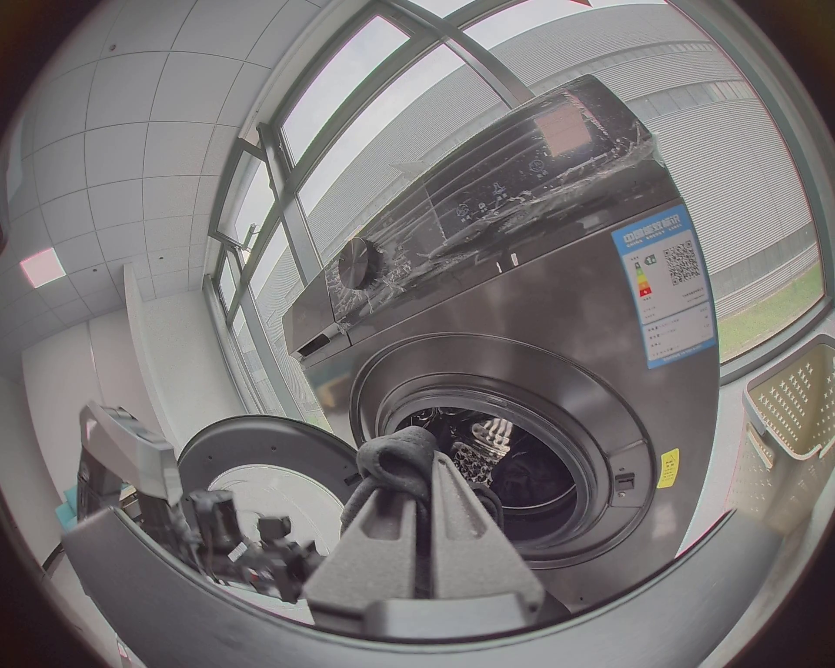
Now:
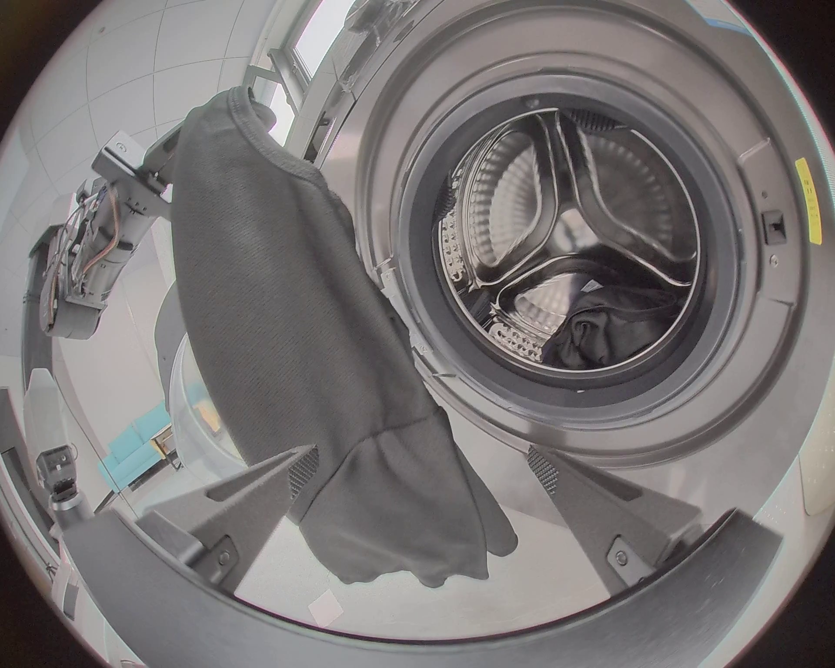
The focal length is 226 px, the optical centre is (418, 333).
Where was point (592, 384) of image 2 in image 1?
[519, 517]
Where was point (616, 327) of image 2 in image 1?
[533, 485]
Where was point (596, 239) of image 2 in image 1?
hidden
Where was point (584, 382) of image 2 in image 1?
[513, 515]
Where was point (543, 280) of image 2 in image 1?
[492, 417]
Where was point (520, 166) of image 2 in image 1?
hidden
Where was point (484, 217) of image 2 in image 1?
hidden
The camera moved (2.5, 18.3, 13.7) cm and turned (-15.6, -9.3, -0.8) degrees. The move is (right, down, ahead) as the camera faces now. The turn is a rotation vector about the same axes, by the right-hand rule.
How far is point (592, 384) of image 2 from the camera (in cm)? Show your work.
In image 1: (519, 517)
Lens distortion: too large to triangulate
Estimated depth ~ 22.9 cm
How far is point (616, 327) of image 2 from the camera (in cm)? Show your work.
In image 1: (533, 485)
Lens distortion: too large to triangulate
Estimated depth ~ 21.0 cm
